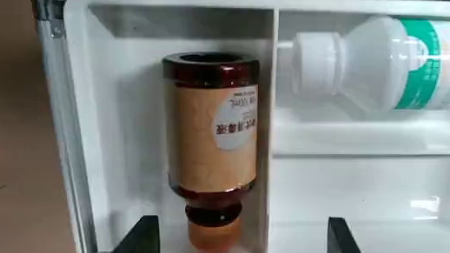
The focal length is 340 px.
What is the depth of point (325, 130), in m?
0.189
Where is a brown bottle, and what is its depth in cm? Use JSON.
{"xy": [212, 86], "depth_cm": 14.0}
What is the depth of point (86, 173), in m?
0.155
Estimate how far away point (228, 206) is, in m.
0.167
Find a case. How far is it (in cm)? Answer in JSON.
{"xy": [433, 189], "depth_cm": 21.4}
